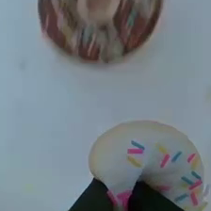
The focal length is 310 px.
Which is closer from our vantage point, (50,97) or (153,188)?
(153,188)

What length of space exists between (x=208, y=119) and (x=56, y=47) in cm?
7.4

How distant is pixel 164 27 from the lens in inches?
5.22

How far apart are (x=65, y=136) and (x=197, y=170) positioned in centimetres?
6.5

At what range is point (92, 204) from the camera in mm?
78

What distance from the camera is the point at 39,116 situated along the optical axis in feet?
0.470

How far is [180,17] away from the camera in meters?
0.132

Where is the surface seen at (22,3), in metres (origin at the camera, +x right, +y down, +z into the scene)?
(-0.036, -0.044, 0.132)

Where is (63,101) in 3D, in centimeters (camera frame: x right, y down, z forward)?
(-2.0, -0.2, 14.1)

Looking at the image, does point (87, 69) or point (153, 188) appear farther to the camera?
point (87, 69)

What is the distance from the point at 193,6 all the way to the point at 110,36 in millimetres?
39

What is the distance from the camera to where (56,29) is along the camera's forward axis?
117 mm

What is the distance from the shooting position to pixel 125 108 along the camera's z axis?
141 millimetres

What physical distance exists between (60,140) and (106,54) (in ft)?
0.165

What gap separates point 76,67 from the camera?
0.452 feet

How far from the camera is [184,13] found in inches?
5.16

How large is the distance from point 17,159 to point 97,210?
85 millimetres

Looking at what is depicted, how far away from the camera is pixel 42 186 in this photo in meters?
0.150

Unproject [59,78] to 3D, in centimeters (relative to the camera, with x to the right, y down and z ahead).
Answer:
(-2.1, -1.2, 13.9)

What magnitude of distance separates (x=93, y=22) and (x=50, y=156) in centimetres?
6.8

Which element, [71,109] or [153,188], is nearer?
[153,188]
